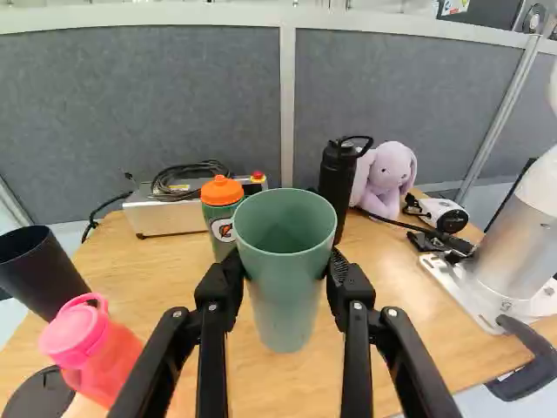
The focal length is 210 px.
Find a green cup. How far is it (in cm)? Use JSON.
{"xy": [285, 300], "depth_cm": 15.8}
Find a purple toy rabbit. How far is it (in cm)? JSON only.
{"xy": [387, 174], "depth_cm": 53.4}
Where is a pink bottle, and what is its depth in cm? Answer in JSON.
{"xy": [100, 353], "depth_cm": 18.5}
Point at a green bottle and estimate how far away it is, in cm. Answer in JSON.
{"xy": [224, 222], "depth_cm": 33.9}
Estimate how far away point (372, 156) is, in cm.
53.8
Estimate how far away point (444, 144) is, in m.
0.813
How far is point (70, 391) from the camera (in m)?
0.268
